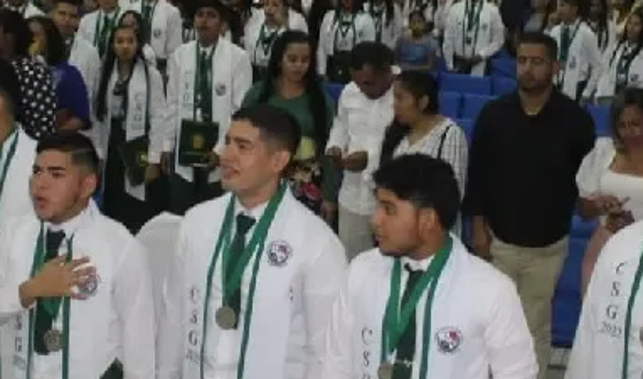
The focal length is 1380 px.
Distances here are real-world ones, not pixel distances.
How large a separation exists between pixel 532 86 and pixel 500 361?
2.70 m

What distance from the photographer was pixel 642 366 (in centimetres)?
368

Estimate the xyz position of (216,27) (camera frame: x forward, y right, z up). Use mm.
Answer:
(8713, -666, 1023)

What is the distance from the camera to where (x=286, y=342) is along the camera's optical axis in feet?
13.2

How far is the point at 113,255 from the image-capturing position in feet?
13.4

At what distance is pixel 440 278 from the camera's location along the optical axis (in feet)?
11.9

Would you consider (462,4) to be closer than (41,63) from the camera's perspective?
No

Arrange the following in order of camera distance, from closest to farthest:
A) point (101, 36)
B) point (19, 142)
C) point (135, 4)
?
point (19, 142) → point (101, 36) → point (135, 4)

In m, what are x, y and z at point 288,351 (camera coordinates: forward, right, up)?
(4.03, -0.09, -0.47)

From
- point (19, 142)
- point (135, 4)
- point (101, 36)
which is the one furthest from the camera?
point (135, 4)

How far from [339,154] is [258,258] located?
114 inches

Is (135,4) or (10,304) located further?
(135,4)

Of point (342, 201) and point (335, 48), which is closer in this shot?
point (342, 201)

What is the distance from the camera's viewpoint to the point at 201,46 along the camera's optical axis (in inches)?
346

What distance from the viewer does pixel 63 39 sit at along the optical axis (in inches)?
345

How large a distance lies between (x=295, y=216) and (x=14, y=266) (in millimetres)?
856

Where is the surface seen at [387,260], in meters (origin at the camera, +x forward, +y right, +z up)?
(3.70, 0.18, -0.19)

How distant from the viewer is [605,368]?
3.76 meters

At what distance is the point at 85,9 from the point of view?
12374 millimetres

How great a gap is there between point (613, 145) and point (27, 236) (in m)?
2.78

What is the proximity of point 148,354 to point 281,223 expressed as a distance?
0.56m

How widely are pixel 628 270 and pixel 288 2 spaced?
8468 millimetres

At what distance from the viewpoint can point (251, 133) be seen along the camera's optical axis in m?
4.00
